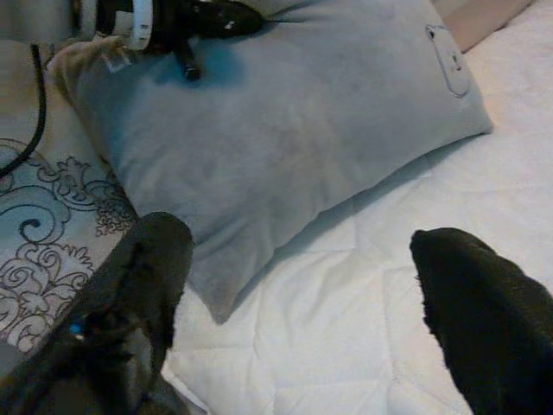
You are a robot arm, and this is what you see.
Prompt: camera to the spot at pixel (181, 204) distance pls
Give it in m. A rough figure will do.
Response: 0.27 m

Prompt: How far does the spot at pixel (329, 239) sit from the spot at pixel (181, 204) (m)? A rough figure will do.
Response: 0.14 m

Prompt: how far away is the spot at pixel (332, 271) from the camera in this shot
Give it in m. A rough figure will do.
Response: 0.31 m

Prompt: Tell me the distance from the camera to the spot at pixel (306, 18). Give it in m. A rough figure will do.
Response: 0.30 m

